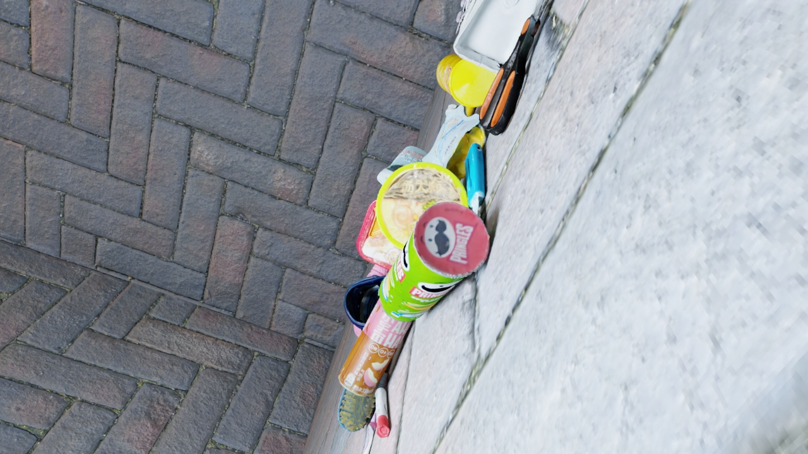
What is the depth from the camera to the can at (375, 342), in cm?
83.6
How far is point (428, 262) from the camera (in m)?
0.591
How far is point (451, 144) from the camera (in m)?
0.834
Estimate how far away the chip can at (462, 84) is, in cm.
92.4
